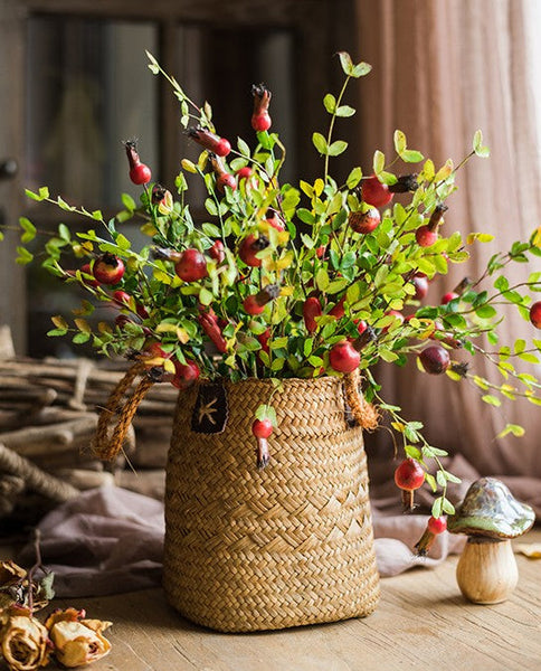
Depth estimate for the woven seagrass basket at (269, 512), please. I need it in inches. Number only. 45.3
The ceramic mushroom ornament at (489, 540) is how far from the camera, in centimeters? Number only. 121.8
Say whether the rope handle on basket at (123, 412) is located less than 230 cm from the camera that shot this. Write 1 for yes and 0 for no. 1
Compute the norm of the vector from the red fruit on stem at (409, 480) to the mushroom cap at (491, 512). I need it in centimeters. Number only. 11.6
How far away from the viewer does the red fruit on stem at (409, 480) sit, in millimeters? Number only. 1136
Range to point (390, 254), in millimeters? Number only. 1128
